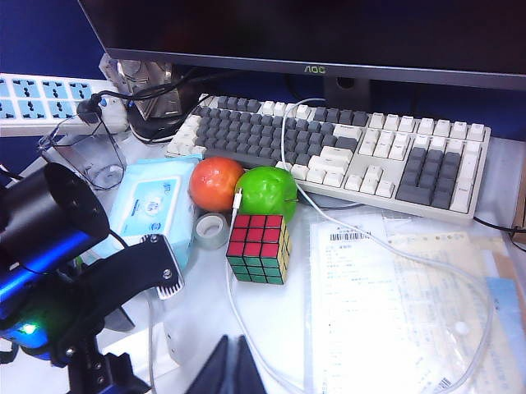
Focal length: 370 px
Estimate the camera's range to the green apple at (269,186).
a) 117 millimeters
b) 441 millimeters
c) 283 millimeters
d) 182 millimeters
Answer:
b
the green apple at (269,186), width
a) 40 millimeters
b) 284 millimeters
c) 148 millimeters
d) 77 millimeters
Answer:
d
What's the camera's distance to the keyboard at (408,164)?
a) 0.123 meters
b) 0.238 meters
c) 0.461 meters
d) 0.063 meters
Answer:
c
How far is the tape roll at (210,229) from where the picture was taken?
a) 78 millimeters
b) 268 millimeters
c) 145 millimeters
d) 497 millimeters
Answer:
d
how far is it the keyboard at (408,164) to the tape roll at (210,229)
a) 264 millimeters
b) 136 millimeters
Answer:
a
